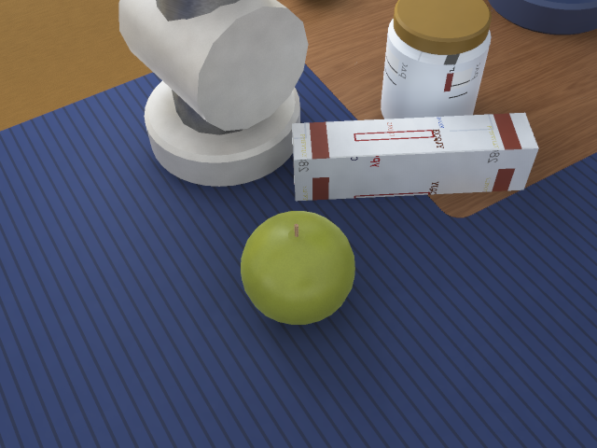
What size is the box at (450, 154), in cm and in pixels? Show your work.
Real span ≈ 18.1 cm
Endpoints: (293, 162), (537, 150)
Apparent span = √((537 − 293)² + (162 − 150)²) = 244 px
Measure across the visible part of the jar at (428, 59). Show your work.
Real span ≈ 7.7 cm
Endpoints: (385, 59), (485, 59)
Apparent span = 485 − 385 = 100 px
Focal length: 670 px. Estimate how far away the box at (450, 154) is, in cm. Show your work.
Distance = focal length × real span / apparent span = 670 × 18.1 / 244 = 49.7 cm
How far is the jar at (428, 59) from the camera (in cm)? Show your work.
Distance = focal length × real span / apparent span = 670 × 7.7 / 100 = 51.6 cm
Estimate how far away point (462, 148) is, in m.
0.495
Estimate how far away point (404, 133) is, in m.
0.506
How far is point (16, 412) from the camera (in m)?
0.425
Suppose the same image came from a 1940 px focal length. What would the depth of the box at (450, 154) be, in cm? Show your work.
Distance = focal length × real span / apparent span = 1940 × 18.1 / 244 = 143.9 cm
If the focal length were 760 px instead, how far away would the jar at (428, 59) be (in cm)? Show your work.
Distance = focal length × real span / apparent span = 760 × 7.7 / 100 = 58.5 cm
